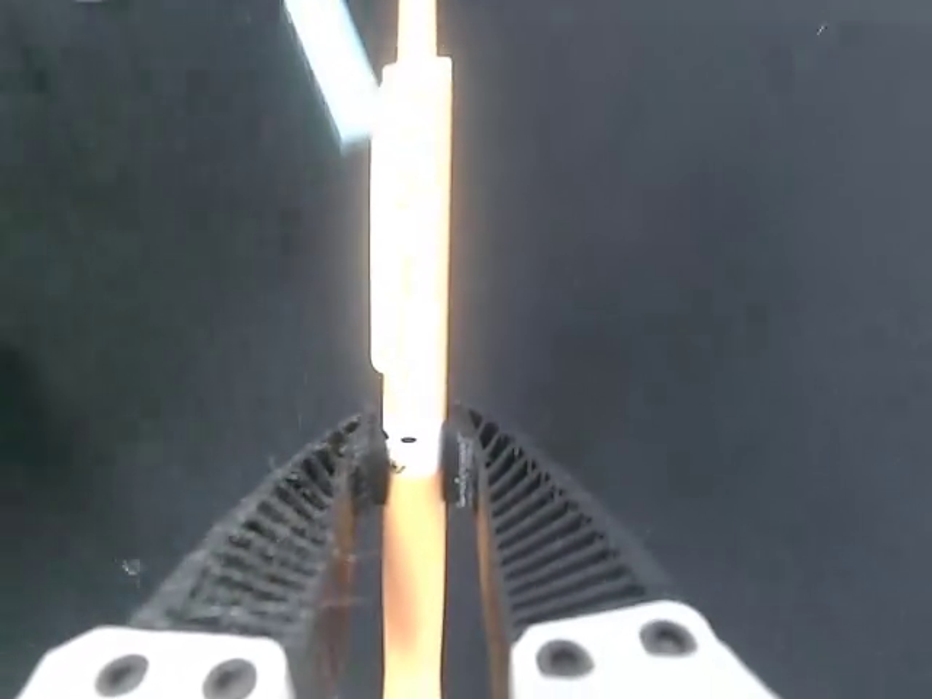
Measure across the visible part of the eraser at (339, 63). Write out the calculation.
Real size ≈ 2.1 cm
Edge pixels: (314, 74), (366, 53)
Size in the image = √((366 - 314)² + (74 - 53)²) = 56 px
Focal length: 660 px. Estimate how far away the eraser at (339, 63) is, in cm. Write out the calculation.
Depth = focal length · real size / size in the image = 660 · 2.1 / 56 = 24.8 cm
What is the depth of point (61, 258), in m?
0.21
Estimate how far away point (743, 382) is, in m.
0.27
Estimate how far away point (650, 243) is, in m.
0.26
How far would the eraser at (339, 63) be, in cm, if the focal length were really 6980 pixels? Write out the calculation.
Depth = focal length · real size / size in the image = 6980 · 2.1 / 56 = 261.8 cm
